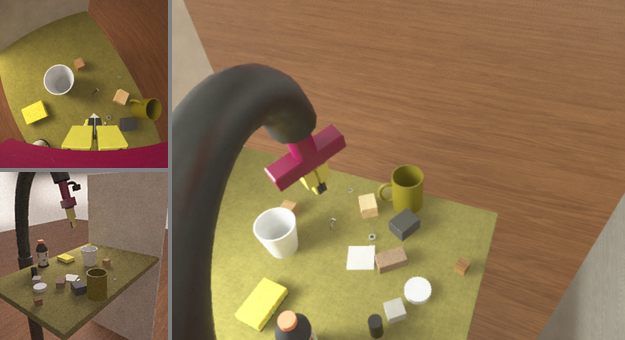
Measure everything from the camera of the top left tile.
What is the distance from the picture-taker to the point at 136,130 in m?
0.37

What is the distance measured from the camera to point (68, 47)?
16.79 inches

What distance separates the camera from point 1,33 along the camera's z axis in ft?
1.06

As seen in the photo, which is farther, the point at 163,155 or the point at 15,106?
the point at 15,106

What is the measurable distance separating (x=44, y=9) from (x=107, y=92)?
44.6cm

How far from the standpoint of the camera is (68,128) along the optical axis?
362 mm

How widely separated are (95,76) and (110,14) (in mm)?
1492

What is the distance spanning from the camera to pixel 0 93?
105.7 centimetres

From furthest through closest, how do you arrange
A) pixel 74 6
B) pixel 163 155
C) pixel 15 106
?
1. pixel 74 6
2. pixel 15 106
3. pixel 163 155

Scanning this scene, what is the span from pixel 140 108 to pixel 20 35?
0.61 m

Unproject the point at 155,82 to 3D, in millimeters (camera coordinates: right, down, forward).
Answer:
(956, -40, 1192)

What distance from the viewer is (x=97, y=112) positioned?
37.9cm

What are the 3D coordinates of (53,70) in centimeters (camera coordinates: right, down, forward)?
(-9.7, -4.5, 32.5)

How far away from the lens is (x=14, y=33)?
377 millimetres

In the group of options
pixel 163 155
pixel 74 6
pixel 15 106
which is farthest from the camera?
pixel 74 6

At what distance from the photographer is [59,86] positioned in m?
0.39

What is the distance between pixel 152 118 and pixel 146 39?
1488 mm

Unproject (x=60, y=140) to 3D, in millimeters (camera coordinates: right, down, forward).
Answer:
(-92, 210, 350)

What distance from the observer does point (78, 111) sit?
37.7cm

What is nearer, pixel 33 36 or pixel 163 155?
pixel 163 155

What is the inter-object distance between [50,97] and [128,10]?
6.420 feet

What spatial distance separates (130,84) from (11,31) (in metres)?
0.58
